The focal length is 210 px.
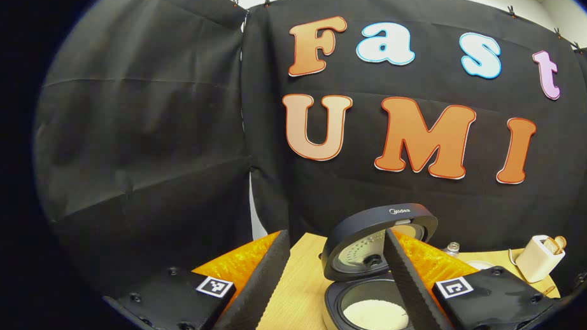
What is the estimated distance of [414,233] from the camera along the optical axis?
0.339 metres

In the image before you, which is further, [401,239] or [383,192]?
[383,192]

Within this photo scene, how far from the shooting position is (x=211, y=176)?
33.98 inches

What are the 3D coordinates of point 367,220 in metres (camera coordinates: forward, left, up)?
(0.291, -0.110, -0.101)

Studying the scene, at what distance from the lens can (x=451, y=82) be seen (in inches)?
20.36

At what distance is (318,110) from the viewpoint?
0.821 meters

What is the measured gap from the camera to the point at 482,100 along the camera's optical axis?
18.35 inches

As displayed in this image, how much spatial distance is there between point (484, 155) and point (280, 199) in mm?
1040

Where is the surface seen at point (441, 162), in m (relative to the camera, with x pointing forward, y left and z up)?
(0.607, -0.541, 0.002)

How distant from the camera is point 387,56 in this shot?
2.032 ft

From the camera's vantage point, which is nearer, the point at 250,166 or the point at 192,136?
the point at 192,136

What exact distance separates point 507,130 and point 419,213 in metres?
0.651

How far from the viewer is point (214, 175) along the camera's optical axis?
884mm

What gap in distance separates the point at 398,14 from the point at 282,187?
3.737 ft

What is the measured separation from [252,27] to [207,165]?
0.861 metres

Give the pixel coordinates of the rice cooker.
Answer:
[366,327]

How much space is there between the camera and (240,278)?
9.0cm

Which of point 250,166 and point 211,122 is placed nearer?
point 211,122
